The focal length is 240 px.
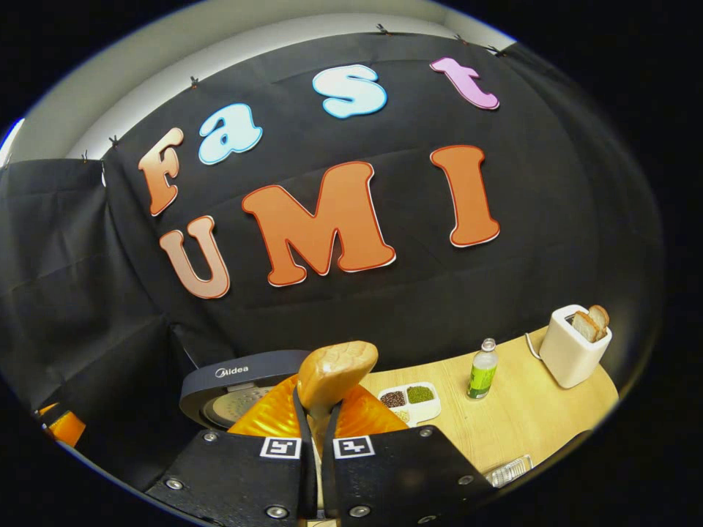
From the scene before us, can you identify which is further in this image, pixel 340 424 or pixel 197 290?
pixel 197 290

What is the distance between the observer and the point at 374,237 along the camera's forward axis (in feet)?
1.996

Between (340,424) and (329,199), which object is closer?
(340,424)

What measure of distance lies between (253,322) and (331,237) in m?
0.429

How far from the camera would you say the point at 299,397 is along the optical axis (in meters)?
0.096

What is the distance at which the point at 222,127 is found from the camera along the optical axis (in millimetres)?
539

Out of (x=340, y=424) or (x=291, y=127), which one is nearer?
(x=340, y=424)

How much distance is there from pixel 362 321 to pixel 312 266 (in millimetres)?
240

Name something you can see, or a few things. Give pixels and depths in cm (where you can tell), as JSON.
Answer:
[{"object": "green bottle", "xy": [482, 373], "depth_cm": 40.7}, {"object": "toaster", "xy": [572, 344]}, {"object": "raised lid", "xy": [231, 379], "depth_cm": 18.1}, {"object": "table", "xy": [524, 424]}]

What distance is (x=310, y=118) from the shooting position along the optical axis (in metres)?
0.527

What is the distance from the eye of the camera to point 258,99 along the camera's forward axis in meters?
0.509

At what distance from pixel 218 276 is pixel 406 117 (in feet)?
2.661

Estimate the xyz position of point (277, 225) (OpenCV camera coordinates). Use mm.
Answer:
(-203, -120, 614)

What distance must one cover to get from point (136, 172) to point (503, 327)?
157.0 centimetres

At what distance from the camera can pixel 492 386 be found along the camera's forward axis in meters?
0.462

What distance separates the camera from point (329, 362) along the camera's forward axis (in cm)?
9.5

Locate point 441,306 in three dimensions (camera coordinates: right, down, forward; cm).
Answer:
(27.3, 14.0, 64.8)

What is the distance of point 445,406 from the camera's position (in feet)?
1.481
